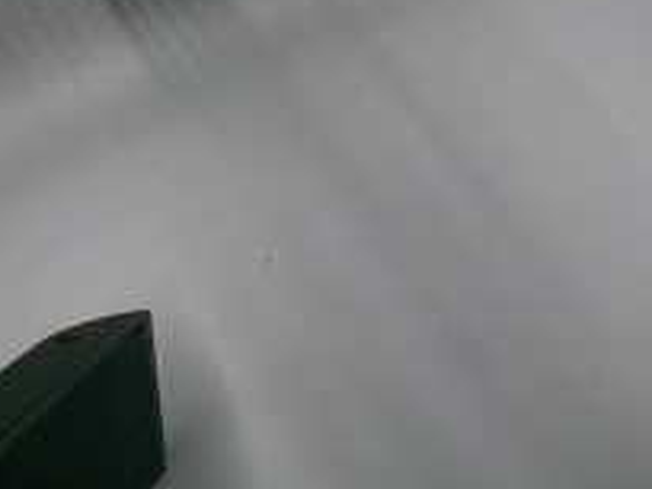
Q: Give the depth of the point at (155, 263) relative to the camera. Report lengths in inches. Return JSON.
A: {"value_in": 4.5}
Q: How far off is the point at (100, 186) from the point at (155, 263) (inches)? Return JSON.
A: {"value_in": 0.7}
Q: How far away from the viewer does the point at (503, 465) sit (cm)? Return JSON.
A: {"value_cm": 9.2}
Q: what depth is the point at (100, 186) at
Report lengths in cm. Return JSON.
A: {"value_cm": 12.4}
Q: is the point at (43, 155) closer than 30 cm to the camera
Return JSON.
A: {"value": true}
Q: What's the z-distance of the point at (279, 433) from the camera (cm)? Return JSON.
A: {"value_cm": 9.8}
